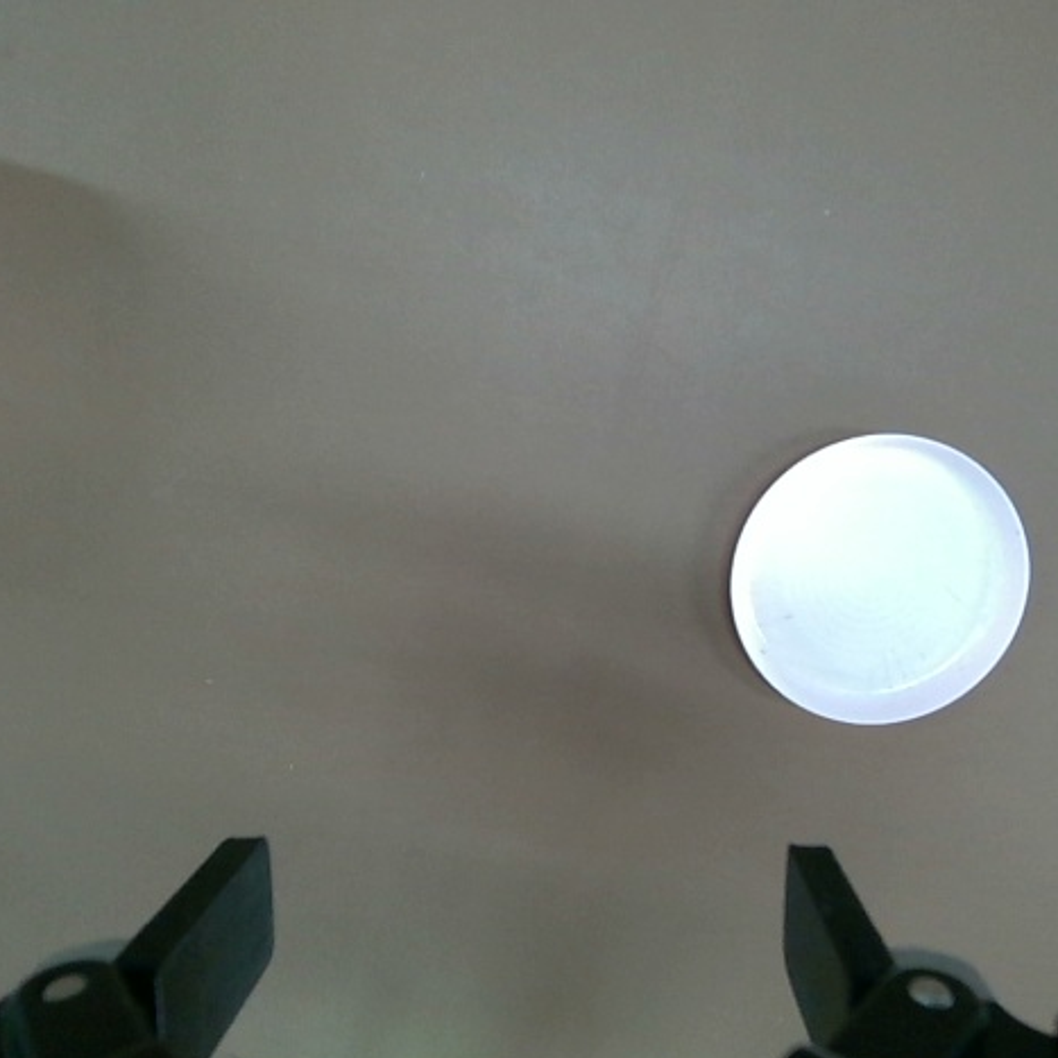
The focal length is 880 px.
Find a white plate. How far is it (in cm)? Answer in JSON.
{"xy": [884, 567], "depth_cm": 55.4}
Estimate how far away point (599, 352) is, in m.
0.537
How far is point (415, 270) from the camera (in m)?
0.529
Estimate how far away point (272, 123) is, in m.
0.514
